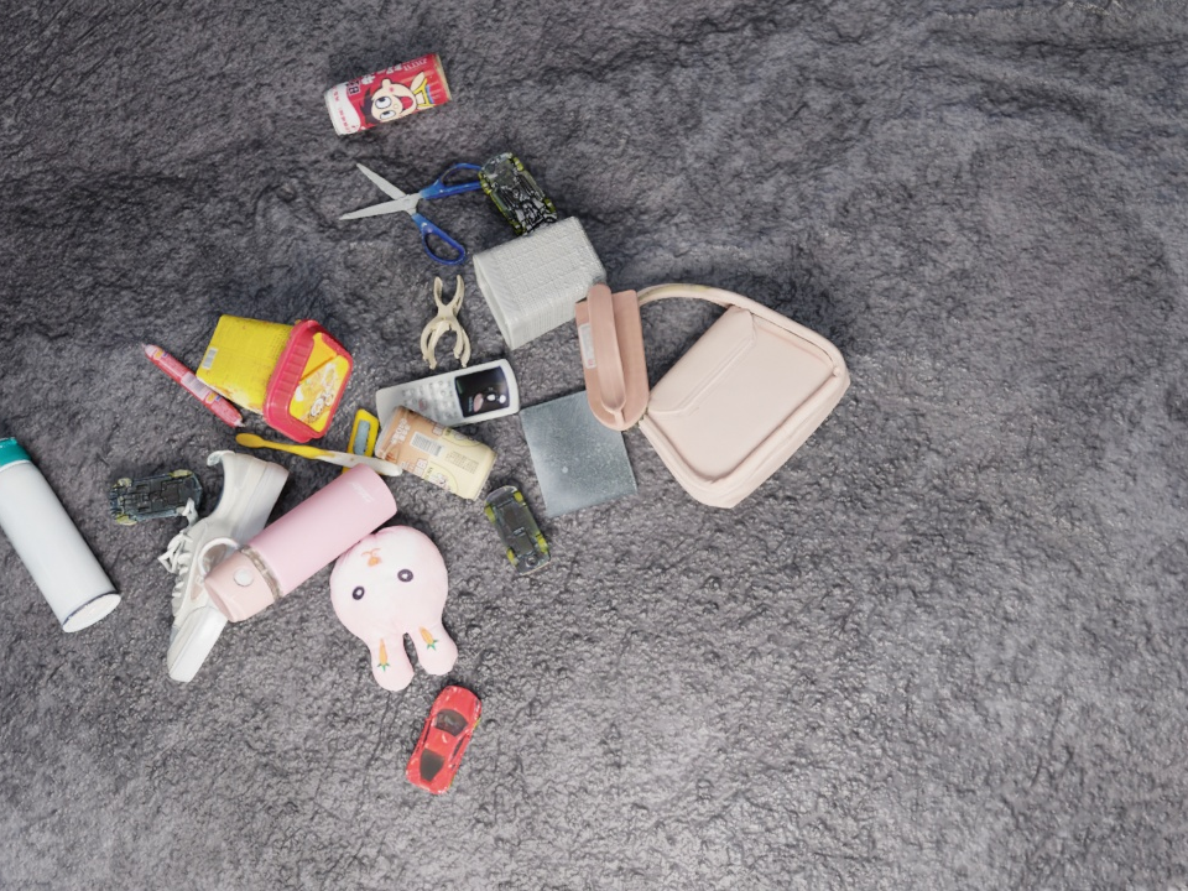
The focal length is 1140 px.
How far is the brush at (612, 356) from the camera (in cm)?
110.3
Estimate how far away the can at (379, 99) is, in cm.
125.1
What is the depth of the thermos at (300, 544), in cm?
112.6
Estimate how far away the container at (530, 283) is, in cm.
116.9
